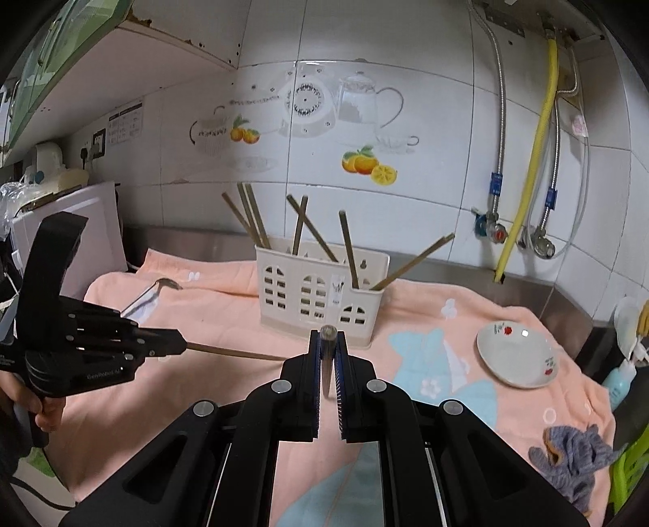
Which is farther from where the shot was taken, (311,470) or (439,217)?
(439,217)

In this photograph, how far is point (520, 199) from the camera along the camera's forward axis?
0.364 m

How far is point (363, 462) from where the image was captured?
21.3cm

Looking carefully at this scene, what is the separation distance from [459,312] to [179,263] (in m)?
0.628

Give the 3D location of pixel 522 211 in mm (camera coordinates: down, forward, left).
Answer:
(-125, 355, -381)

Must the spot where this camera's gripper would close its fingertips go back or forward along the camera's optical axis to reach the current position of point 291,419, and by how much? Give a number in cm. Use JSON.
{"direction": "back", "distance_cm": 6.1}

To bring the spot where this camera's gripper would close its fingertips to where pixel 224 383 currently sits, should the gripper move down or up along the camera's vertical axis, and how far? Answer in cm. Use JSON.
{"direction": "down", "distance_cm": 10.8}

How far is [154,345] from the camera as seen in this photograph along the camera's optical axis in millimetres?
165

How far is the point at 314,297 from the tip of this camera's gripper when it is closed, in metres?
0.232

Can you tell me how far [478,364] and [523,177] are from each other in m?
0.366

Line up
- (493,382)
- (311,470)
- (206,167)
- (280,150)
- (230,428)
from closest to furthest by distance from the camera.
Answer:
(230,428), (311,470), (493,382), (280,150), (206,167)

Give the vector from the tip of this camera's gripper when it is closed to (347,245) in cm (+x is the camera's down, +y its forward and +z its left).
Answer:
(-7.1, 15.2, -2.5)

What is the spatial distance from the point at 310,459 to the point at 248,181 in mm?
471

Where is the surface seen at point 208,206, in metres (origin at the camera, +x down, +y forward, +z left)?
(-0.150, 0.489, 0.251)

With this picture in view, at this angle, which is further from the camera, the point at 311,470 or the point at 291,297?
the point at 291,297

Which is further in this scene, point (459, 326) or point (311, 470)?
point (459, 326)

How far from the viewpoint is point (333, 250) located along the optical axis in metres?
0.392

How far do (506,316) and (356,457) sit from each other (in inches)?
16.03

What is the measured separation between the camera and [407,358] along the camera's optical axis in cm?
37.3

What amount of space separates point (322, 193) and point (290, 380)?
408 millimetres

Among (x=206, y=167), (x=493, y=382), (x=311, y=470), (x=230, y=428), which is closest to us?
(x=230, y=428)

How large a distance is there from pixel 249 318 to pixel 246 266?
11.0cm

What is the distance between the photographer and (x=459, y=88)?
1.003 ft

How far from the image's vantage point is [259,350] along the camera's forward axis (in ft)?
1.184

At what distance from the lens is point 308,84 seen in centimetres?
35.3

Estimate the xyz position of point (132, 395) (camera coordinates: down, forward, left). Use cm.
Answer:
(16.2, 23.6, 26.1)

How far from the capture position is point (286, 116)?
0.386m
